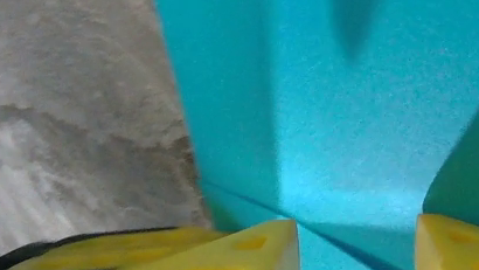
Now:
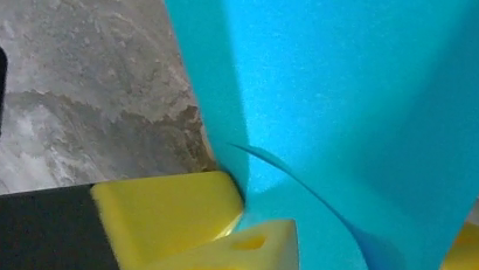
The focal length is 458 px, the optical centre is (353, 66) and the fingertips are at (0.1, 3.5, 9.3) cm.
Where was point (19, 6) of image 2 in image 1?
out of view
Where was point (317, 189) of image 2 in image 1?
[327, 233]
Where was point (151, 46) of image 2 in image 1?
[141, 72]
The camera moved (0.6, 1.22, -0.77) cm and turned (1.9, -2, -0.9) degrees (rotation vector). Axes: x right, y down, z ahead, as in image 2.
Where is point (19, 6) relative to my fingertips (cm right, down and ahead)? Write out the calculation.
Match in image 1: out of view, so can't triangulate
Depth ≈ 22.1 cm
Right of the camera ≈ -16.3 cm
Down from the camera ≈ -2.9 cm
Offset = (right, down, depth) − fingertips = (-16.3, -2.9, 22.1) − (0.1, 3.5, 9.3) = (-16.4, -6.4, 12.8) cm
Between the fingers? no
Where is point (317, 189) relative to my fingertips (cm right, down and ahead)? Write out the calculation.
Match in image 1: (327, 233)
Lens distortion: small
With the camera's turn undone = (327, 233) rotated by (-1.9, 2, 0.9) degrees = (340, 250)
Disparity in y = 250 − 189 = 61 px
Pixels from centre = 250 − 66 = 184 px
Depth = (focal length × move down − pixels from centre × move ahead) ÷ disparity = (458 × 1.22 − 184 × (-0.77)) ÷ 61 = (558.76 − (-141.68)) ÷ 61 = 700.44 ÷ 61 = 11.5 cm
Right of the camera = (x − centre x) × depth ÷ focal length = (317 − 353) × 11.5 ÷ 458 = -0.9 cm
Down from the camera = (y − centre y) × depth ÷ focal length = (189 − 66) × 11.5 ÷ 458 = 3.1 cm
Offset = (right, down, depth) − fingertips = (-0.9, 3.1, 11.5) − (0.1, 3.5, 9.3) = (-1.0, -0.4, 2.2) cm
Between the fingers? no
